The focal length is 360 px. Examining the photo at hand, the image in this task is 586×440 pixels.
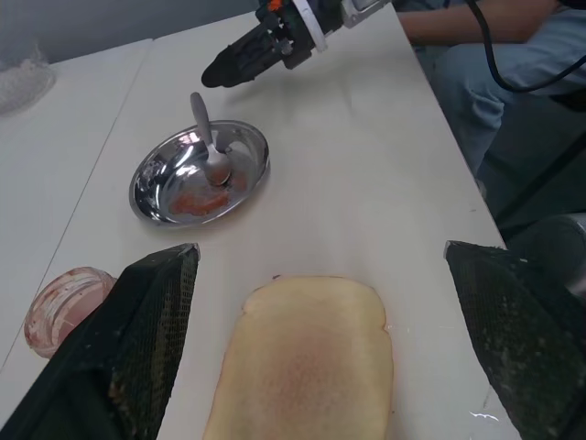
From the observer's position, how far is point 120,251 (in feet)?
1.116

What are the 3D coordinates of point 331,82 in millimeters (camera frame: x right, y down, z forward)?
(44, -166, 421)

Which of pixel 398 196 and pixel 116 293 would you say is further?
pixel 398 196

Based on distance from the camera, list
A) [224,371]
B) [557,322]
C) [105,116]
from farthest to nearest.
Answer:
[105,116]
[224,371]
[557,322]

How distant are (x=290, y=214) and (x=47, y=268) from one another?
248 mm

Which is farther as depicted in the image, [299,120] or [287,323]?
[299,120]

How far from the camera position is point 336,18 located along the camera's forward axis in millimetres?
336

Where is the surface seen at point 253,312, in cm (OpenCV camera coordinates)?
(-3.0, 6.4, 26.1)

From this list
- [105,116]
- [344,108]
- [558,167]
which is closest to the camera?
[344,108]

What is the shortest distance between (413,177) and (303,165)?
0.337 feet

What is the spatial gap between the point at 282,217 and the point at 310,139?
100 mm

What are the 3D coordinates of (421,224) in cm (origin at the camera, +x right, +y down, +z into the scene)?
(9.9, 0.0, 28.0)

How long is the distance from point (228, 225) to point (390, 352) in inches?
6.86

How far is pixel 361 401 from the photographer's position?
20.9 centimetres

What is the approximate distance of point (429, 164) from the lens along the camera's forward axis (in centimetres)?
31.5

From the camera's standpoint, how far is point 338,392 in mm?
214

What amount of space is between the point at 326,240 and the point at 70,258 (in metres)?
0.255

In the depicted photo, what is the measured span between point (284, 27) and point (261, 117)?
0.108 meters

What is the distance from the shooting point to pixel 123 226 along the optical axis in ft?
1.182

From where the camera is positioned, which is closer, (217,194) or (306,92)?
(217,194)

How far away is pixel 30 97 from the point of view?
1.992 ft

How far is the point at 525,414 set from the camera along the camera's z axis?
2.67 inches

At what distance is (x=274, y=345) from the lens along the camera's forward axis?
0.241 m
